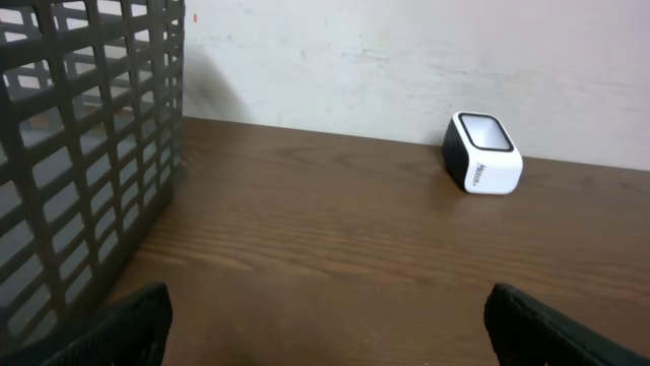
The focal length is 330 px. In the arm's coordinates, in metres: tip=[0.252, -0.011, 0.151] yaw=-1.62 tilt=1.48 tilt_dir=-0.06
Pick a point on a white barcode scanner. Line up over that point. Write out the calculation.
White barcode scanner: at (481, 156)
Spot straight below the gripper: below the image
Error right in the image ≈ 0.237 m
Error up in the image ≈ 0.360 m
Image right, in the arm's axes = (cos(yaw), sin(yaw)) = (cos(-1.62), sin(-1.62)) = (-0.049, -0.999)
Image up, in the arm's axes = (-sin(yaw), cos(yaw)) = (0.999, -0.049)
Move = error right * image right + error up * image up = 0.237 * (-0.049, -0.999) + 0.360 * (0.999, -0.049) = (0.348, -0.254) m
Goal = tip + move = (0.252, -0.011) + (0.348, -0.254) = (0.600, -0.265) m
Distance to move = sqrt(0.348^2 + (-0.254)^2) = 0.431 m
Lined up already (within 0.02 m)? 0.431 >= 0.02, so no
